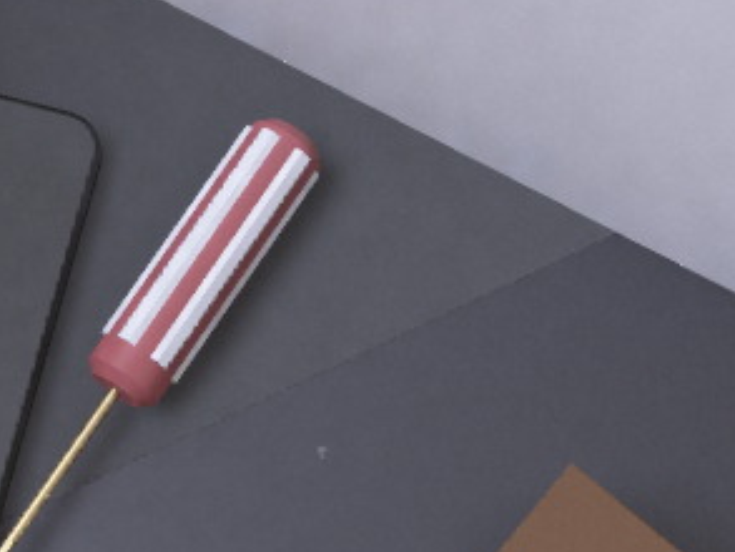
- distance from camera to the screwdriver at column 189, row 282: 604 millimetres.
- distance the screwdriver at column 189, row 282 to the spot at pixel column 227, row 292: 11 millimetres.
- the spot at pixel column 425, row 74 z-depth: 602 millimetres.
